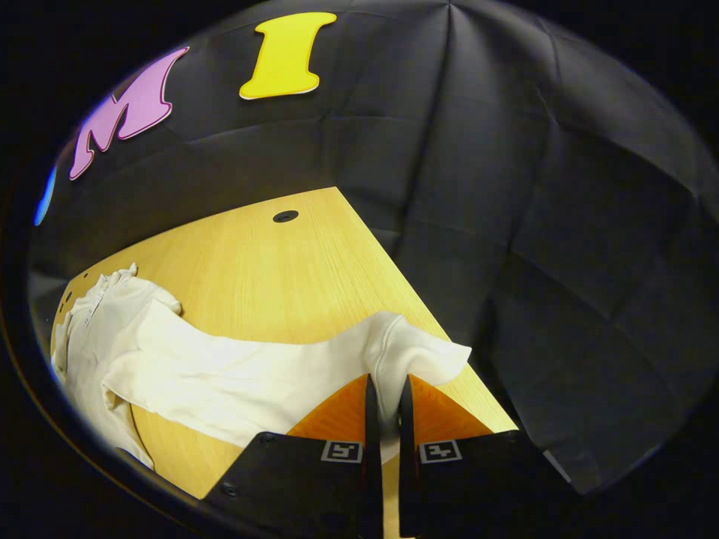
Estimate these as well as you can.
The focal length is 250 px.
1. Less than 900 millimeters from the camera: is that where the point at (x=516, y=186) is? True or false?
True
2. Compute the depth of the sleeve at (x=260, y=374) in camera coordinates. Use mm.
172 millimeters
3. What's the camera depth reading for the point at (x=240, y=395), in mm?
149 millimeters
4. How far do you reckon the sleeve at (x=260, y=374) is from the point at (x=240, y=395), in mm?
29 millimeters
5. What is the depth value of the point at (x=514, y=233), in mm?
450 millimeters
